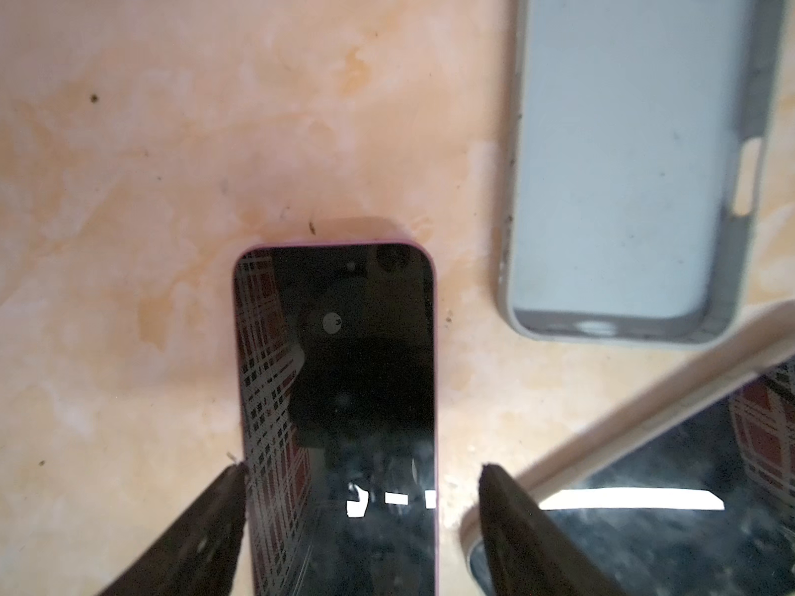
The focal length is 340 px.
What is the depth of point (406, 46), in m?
0.116
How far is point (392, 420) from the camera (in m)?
0.126
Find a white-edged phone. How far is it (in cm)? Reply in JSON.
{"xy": [704, 490], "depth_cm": 11.5}
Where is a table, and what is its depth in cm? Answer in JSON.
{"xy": [85, 206], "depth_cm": 12.9}
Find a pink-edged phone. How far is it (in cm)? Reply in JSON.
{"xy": [342, 412], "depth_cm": 12.7}
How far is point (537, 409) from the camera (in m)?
0.124
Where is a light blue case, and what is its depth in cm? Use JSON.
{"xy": [616, 170], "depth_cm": 11.3}
